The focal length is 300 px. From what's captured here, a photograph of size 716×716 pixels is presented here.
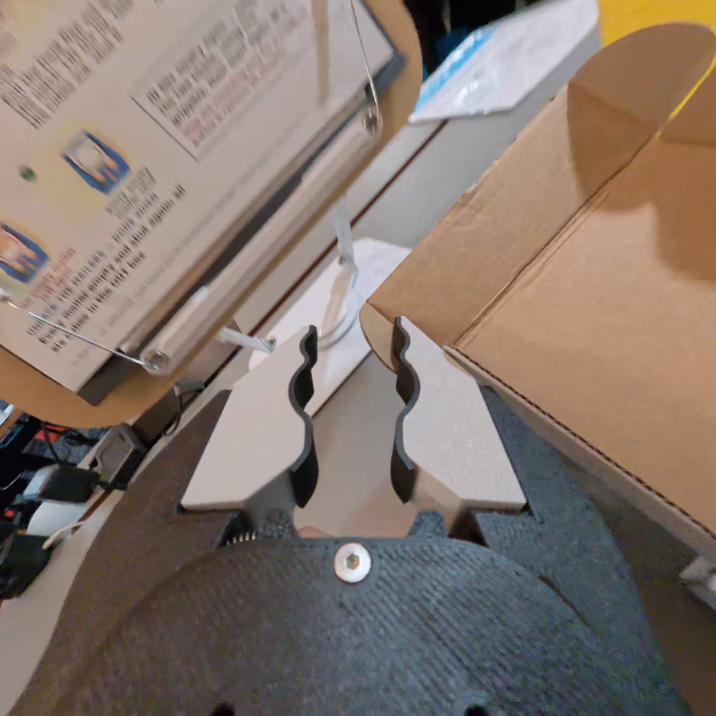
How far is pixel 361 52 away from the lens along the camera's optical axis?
181 mm

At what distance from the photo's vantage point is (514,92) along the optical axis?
1.223 ft

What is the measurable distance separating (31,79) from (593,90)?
0.26 m

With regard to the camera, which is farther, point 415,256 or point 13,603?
point 13,603

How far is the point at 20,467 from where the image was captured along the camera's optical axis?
1.62 m

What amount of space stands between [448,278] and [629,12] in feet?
0.78

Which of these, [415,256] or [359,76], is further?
[359,76]

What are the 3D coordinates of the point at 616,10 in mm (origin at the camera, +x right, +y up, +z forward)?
(171, 229, 198)

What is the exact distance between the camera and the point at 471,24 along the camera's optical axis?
2113mm

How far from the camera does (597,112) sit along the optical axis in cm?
13.1

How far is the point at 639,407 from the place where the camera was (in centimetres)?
10.3

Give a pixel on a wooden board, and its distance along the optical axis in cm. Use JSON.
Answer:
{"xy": [162, 162], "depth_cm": 16.4}

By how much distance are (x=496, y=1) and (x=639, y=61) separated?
3165 millimetres

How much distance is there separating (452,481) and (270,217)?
0.18 metres

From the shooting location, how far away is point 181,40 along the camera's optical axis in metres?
0.16

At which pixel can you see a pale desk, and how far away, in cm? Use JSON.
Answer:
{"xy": [391, 186], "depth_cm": 43.3}

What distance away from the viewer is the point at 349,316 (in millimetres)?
315

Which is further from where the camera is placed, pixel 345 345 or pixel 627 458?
pixel 345 345

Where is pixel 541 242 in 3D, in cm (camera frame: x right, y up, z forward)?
(8.3, 5.2, 13.5)
